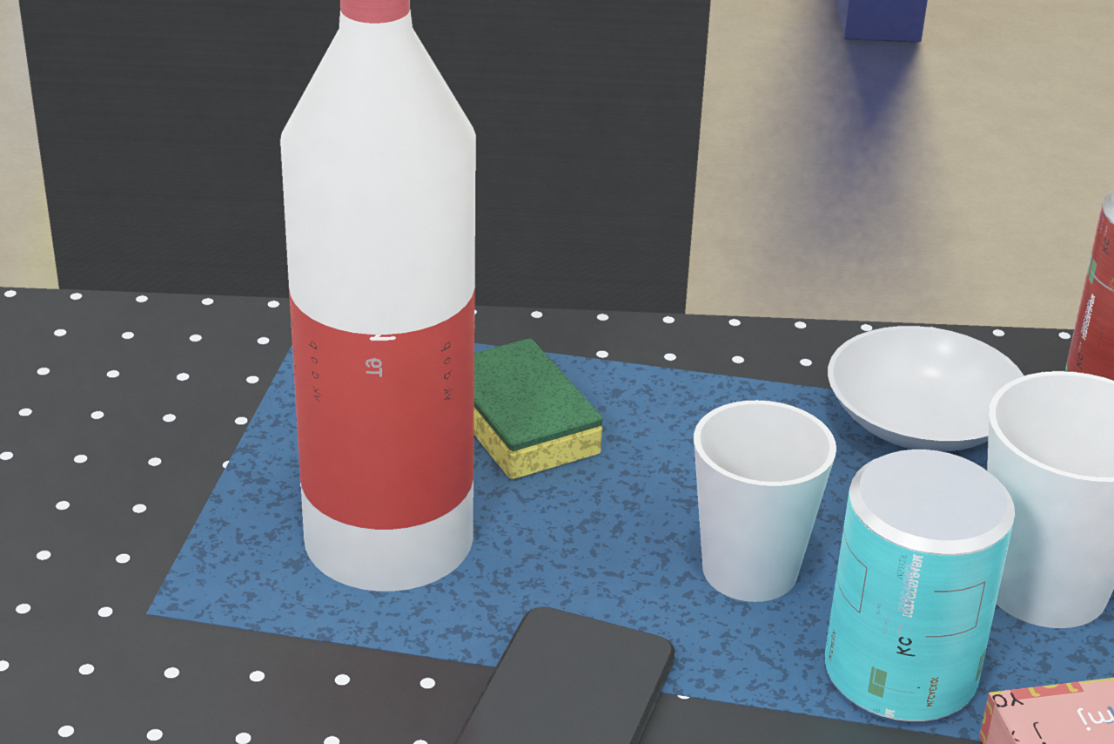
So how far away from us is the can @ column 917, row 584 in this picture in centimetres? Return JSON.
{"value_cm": 84.0}
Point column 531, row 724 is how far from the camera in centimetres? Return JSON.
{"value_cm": 87.1}
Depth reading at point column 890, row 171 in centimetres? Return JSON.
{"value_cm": 296.7}
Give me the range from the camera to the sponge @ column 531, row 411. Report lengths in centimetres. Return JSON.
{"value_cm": 104.2}
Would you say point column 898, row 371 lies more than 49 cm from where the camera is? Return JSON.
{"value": true}
